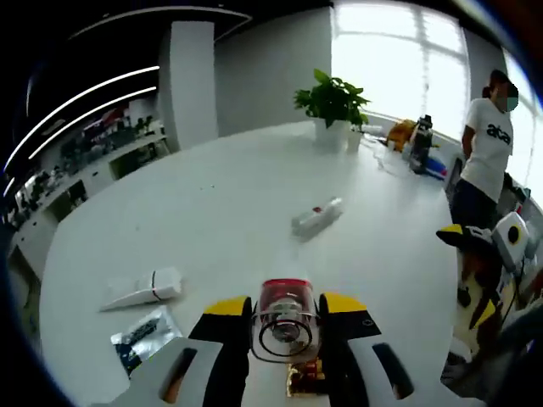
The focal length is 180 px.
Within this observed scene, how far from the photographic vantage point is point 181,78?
1699 millimetres

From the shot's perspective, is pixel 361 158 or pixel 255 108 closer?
pixel 361 158

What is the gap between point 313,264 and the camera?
25.6 cm

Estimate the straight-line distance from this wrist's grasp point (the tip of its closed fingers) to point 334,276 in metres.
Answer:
0.143

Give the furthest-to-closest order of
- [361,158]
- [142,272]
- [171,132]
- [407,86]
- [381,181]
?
[171,132]
[407,86]
[361,158]
[381,181]
[142,272]

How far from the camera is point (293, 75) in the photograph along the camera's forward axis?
200.0 centimetres

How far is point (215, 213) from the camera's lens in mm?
362

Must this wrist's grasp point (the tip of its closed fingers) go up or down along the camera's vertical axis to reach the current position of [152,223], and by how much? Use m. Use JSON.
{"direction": "up", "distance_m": 0.030}

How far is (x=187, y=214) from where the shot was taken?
14.27 inches

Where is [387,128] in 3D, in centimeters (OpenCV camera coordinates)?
(123.0, -99.1, 162.7)

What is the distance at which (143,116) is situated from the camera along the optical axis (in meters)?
3.394

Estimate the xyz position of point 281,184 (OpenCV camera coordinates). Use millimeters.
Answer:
(3, -78, 459)

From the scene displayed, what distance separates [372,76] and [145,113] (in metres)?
5.399

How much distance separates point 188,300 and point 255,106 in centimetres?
322.3

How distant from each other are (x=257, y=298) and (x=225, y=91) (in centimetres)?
395.0

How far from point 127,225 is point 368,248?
1.751 feet

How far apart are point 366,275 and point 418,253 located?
0.130m

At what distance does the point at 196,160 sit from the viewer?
2.216 ft

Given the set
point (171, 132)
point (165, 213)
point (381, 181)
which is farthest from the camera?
point (171, 132)

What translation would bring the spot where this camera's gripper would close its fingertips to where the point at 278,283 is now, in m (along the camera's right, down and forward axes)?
(0.002, -0.006, -0.013)

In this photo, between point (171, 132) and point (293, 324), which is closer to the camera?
point (293, 324)

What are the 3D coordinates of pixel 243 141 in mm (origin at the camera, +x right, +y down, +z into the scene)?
(-201, -398, 905)

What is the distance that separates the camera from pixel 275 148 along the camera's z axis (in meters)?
0.748

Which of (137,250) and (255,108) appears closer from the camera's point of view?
(137,250)

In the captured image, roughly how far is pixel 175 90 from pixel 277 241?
8.894ft

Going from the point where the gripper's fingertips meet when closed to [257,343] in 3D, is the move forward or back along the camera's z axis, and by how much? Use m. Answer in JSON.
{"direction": "back", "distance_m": 0.046}

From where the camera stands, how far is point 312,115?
75.9 cm
